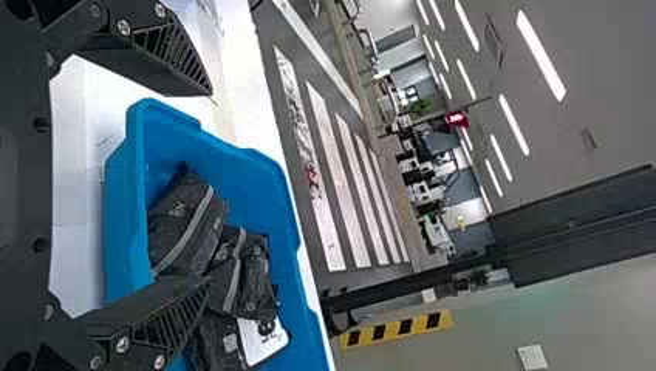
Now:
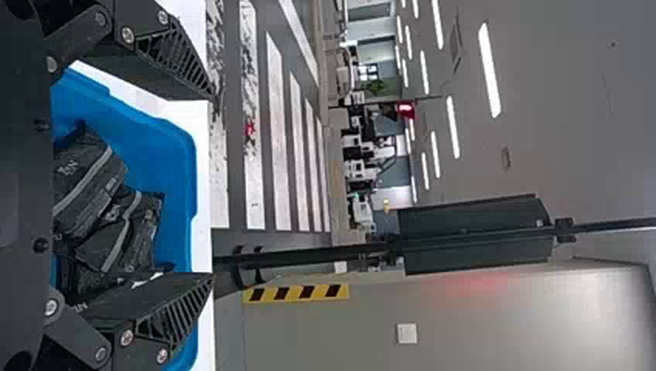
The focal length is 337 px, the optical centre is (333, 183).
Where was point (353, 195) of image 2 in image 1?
[424, 219]
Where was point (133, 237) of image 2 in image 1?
[247, 274]
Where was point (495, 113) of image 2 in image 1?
[560, 96]
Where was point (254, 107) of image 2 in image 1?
[310, 151]
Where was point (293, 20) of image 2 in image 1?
[327, 66]
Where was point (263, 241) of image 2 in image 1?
[347, 281]
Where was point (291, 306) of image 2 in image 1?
[392, 345]
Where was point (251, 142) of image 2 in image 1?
[315, 186]
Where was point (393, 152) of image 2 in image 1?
[454, 166]
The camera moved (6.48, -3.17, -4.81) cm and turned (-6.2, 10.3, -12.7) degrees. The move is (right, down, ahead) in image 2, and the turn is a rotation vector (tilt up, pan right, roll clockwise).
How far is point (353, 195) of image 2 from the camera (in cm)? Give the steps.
In image 1: (424, 219)
Lens distortion: small
With the camera's turn undone = (424, 219) rotated by (6.2, -10.3, 12.7) degrees = (356, 194)
Disparity in x = 356 - 353 = 3 px, too small to triangulate
Depth by eye ≈ 970.3 cm
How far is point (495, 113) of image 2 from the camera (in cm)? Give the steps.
In image 1: (560, 96)
Lens distortion: small
With the camera's turn undone = (560, 96) rotated by (6.2, -10.3, 12.7) degrees = (501, 110)
Disparity in x = 501 - 495 = 6 px, too small to triangulate
Depth by eye ≈ 436.7 cm
